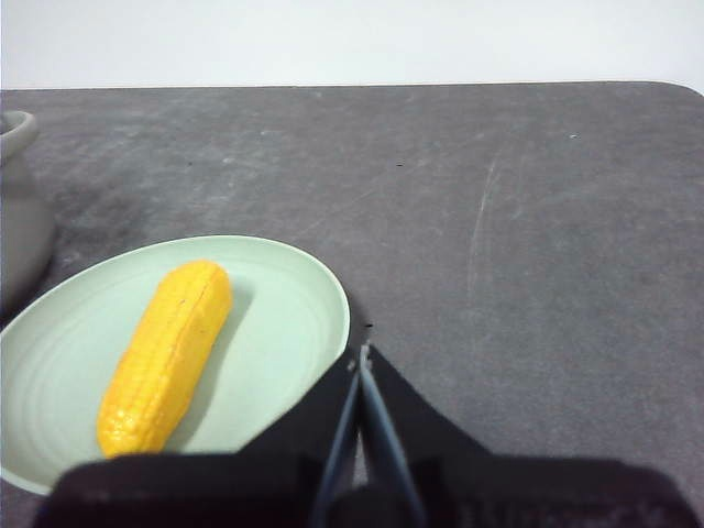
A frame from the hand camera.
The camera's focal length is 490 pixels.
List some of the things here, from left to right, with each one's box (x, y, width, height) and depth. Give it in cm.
light green plate: [0, 235, 350, 259]; 31.3 cm
gray pot: [0, 111, 55, 207]; 32.3 cm
yellow corn cob: [97, 260, 135, 197]; 23.1 cm

